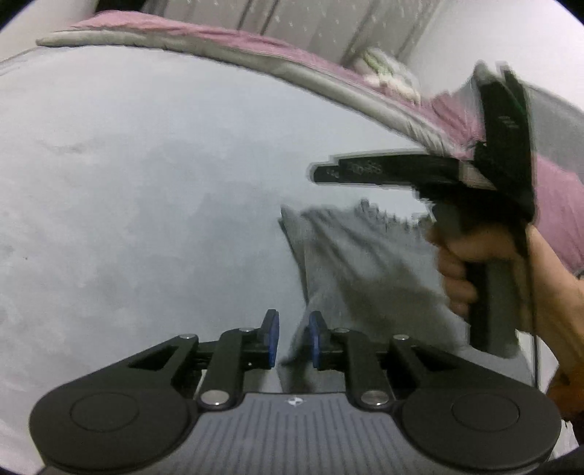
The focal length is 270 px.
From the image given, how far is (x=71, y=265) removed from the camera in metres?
0.14

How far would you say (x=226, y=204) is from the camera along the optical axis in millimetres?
251

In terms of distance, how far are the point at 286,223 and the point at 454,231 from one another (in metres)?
0.15

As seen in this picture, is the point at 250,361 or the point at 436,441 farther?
the point at 250,361

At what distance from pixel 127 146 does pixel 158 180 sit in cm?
8.0

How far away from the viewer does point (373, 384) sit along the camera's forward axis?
0.216 feet

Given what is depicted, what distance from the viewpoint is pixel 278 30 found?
1.64 meters

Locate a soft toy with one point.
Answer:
(386, 76)

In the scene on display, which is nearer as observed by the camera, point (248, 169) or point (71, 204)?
point (71, 204)

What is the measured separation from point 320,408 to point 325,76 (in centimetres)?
96.8

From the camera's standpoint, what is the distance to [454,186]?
147mm

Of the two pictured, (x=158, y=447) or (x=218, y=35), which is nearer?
(x=158, y=447)

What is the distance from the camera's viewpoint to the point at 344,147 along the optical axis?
50.2 cm

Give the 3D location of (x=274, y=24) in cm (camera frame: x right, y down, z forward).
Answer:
(-16.0, -181.6, 159.9)

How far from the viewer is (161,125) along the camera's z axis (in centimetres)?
30.9

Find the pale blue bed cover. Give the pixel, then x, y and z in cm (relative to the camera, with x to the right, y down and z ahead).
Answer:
(145, 182), at (-14.2, -6.7, 22.6)

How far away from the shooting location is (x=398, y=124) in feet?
2.92

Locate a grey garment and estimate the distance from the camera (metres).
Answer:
[365,263], 0.245 metres

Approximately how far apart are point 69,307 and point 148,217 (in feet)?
0.33

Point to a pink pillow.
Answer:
(558,204)

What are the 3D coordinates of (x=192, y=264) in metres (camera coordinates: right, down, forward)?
(-0.075, 0.009, 0.191)
